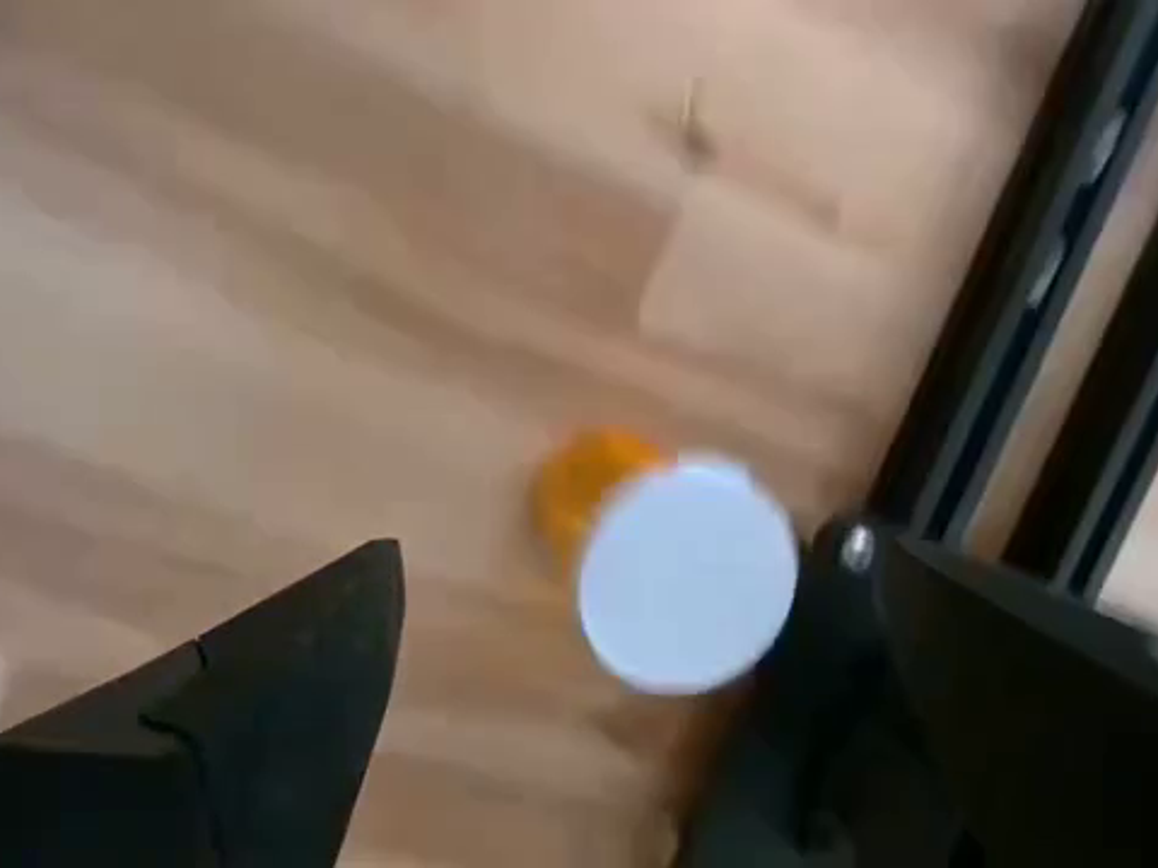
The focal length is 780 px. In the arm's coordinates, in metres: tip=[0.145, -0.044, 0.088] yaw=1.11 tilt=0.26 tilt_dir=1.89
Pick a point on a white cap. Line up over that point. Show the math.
White cap: pixel (688, 567)
Where the gripper would land: (540, 429)
Gap right in the image ≈ 0.021 m
Gap up in the image ≈ -0.018 m
Image right, in the arm's axes = (cos(yaw), sin(yaw)) = (cos(1.11), sin(1.11)) = (0.445, 0.896)
Image up, in the arm's axes = (-sin(yaw), cos(yaw)) = (-0.896, 0.445)
Move = gap right × image right + gap up × image up = 0.021 × (0.445, 0.896) + (-0.018) × (-0.896, 0.445) = (0.025, 0.011) m
New position = tip + move = (0.145, -0.044) + (0.025, 0.011) = (0.170, -0.033) m
Distance to move = √(0.025² + 0.011²) = 0.027 m
Lined up already (within 0.02 m)? 0.027 ≥ 0.02, so no
